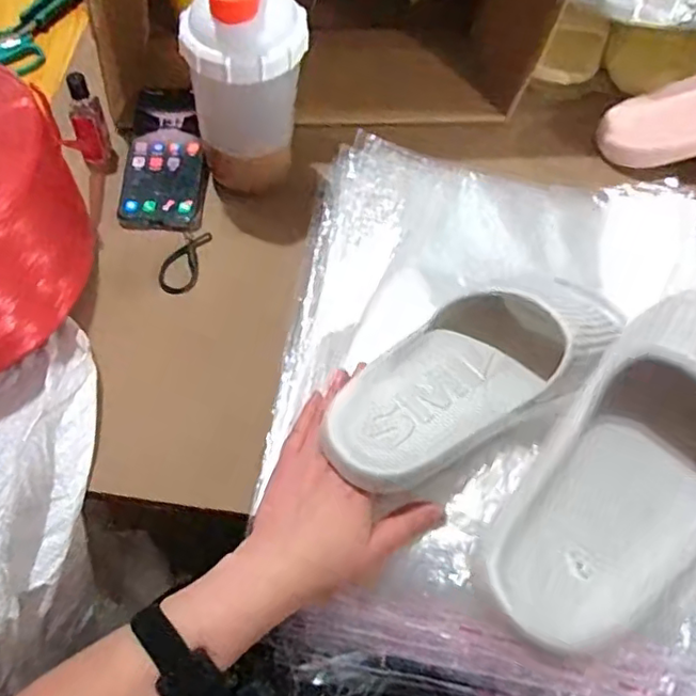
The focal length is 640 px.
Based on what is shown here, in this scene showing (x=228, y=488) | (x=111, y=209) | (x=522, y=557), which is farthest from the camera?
(x=111, y=209)

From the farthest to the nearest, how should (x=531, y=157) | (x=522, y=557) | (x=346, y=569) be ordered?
1. (x=531, y=157)
2. (x=346, y=569)
3. (x=522, y=557)

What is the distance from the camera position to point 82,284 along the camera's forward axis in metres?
0.530

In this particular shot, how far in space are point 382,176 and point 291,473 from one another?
0.916 feet

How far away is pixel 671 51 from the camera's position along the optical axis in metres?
0.757

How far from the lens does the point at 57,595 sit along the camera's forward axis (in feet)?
1.491

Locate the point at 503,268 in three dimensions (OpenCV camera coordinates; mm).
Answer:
(126, -66, 568)

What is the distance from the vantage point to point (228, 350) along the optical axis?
22.28 inches

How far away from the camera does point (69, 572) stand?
46.0cm

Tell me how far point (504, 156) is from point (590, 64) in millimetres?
184

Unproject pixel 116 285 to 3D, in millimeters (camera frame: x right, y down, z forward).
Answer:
(-202, -54, 532)

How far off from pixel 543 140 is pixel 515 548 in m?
0.455

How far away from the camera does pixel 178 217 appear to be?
58.3cm

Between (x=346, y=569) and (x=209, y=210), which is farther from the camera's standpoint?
(x=209, y=210)

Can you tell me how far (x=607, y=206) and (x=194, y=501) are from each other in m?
0.437

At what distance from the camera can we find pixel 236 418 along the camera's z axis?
1.834 ft

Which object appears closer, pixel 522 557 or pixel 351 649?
pixel 522 557

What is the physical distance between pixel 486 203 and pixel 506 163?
0.241 feet

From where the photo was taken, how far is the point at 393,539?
43.7 cm

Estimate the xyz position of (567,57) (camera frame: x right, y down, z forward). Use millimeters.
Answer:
(229, -313, 746)

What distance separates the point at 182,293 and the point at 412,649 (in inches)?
13.21

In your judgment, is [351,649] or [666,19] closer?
[351,649]

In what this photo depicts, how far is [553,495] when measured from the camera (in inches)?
15.59
